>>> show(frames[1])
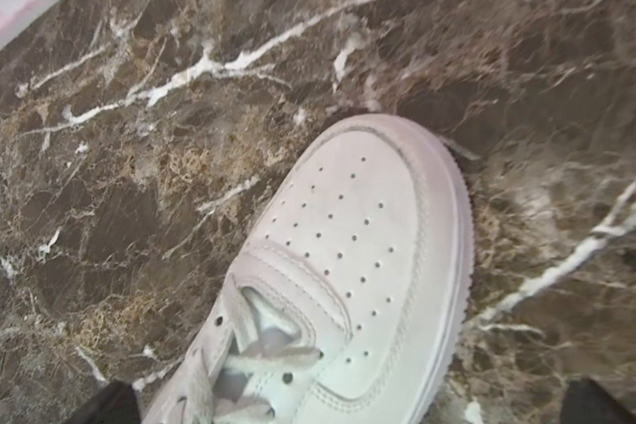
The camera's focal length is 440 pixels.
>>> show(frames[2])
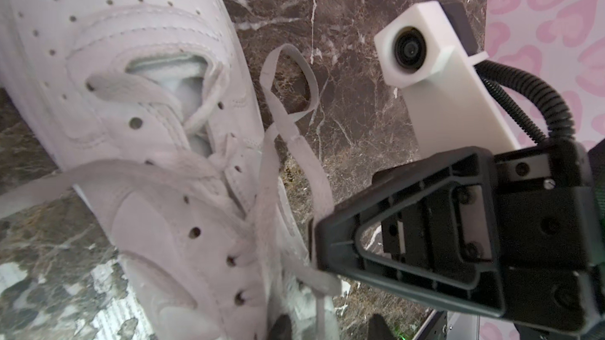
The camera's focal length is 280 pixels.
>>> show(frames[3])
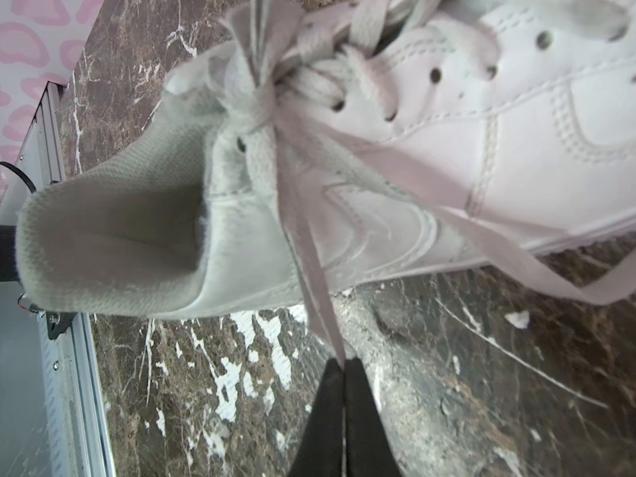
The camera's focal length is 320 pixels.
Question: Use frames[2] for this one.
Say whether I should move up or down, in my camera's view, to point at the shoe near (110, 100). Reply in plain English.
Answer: Up, in the camera frame.

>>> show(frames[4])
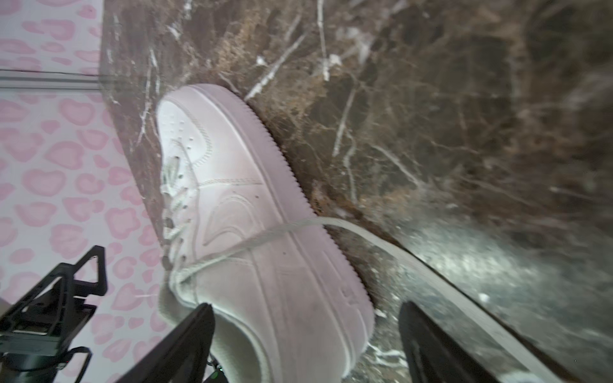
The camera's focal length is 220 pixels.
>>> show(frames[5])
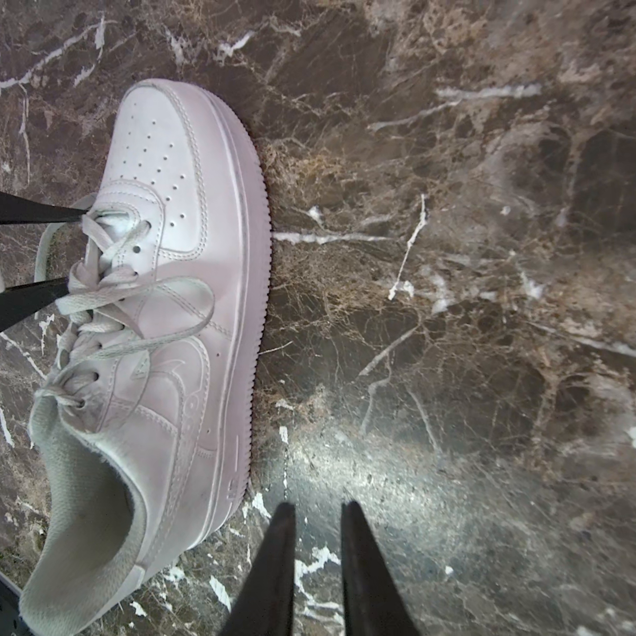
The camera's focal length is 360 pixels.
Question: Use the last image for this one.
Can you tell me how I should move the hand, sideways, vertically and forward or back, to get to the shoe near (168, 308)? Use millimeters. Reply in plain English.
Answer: 77 mm left, 6 mm up and 112 mm forward in the gripper frame.

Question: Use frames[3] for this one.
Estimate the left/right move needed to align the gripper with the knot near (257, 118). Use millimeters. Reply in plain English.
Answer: About 20 mm left.

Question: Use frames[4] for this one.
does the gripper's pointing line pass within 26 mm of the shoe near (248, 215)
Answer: no

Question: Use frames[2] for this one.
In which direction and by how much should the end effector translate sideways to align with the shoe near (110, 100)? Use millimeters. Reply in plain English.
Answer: 68 mm left, more or less.

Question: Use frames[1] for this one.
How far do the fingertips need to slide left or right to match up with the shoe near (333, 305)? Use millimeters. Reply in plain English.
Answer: 4 mm left.

